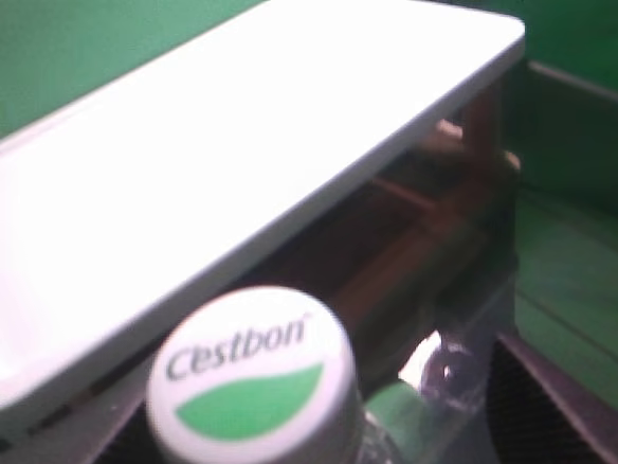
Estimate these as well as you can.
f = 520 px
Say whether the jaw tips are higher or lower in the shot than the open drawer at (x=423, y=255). Lower.
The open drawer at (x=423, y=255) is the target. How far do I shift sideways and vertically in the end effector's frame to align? Right by 5.1 centimetres, down by 5.7 centimetres.
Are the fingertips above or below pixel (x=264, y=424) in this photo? Above.
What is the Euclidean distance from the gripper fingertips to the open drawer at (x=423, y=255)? 21.8 centimetres.
